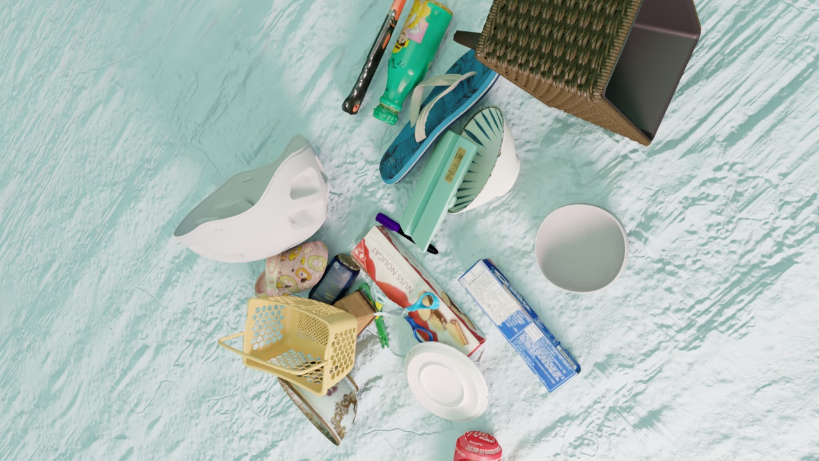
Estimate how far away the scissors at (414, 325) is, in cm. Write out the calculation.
Edges: (374, 304), (439, 304)
Real span across the view ≈ 10.9 cm
Span in the image = 439 - 374 = 65 px
Focal length ≈ 590 px
Distance from the camera = focal length × real span / span in the image = 590 × 10.9 / 65 = 98.9 cm
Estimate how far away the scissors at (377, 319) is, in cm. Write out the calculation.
Edges: (360, 285), (388, 347)
Real span across the view ≈ 12.2 cm
Span in the image = √((388 - 360)² + (347 - 285)²) = 68 px
Distance from the camera = focal length × real span / span in the image = 590 × 12.2 / 68 = 105.9 cm
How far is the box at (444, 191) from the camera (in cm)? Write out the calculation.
Edges: (463, 137), (413, 241)
Real span across the view ≈ 18.7 cm
Span in the image = √((463 - 413)² + (241 - 137)²) = 115 px
Distance from the camera = focal length × real span / span in the image = 590 × 18.7 / 115 = 95.9 cm
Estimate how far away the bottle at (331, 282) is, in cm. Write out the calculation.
Edges: (350, 255), (319, 301)
Real span across the view ≈ 10.1 cm
Span in the image = √((350 - 319)² + (301 - 255)²) = 55 px
Distance from the camera = focal length × real span / span in the image = 590 × 10.1 / 55 = 108.3 cm
